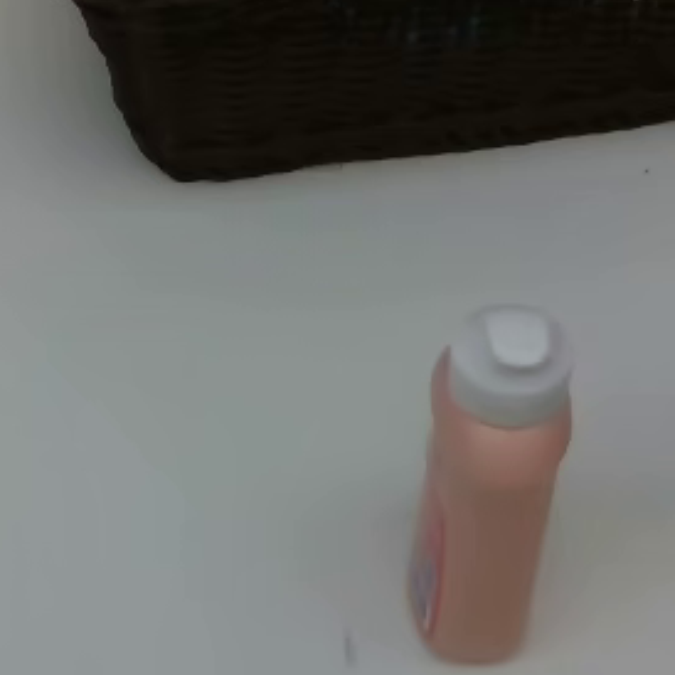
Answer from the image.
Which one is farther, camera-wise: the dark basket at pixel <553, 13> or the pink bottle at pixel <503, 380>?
The dark basket, I'd say.

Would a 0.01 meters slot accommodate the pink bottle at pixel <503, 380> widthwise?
no

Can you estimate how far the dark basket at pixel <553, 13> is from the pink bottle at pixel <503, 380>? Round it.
roughly 0.23 meters

